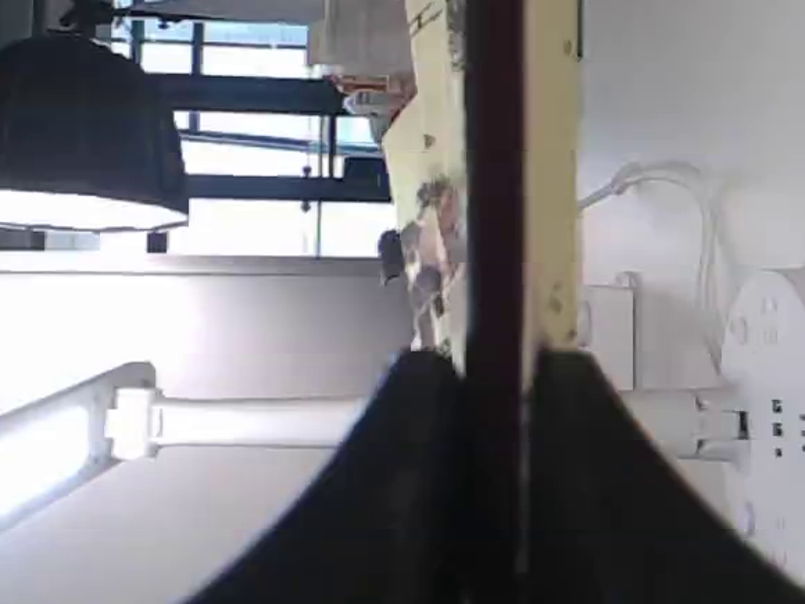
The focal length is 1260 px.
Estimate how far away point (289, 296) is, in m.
3.67
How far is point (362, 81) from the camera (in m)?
2.87
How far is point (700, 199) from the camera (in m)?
0.78
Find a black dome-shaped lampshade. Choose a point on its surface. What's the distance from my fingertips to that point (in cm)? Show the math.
Where the fingertips would meet: pixel (493, 445), depth ≈ 12.1 cm
Black dome-shaped lampshade: pixel (49, 146), depth ≈ 340.5 cm
Ahead = object depth − fingertip depth = 340.5 − 12.1 = 328.4 cm
Right of the fingertips ≈ -118.9 cm
Down from the fingertips ≈ -0.3 cm
Distance = √(ahead² + right² + down²) = √(328.4² + (-118.9)² + (-0.3)²) = 349.3 cm
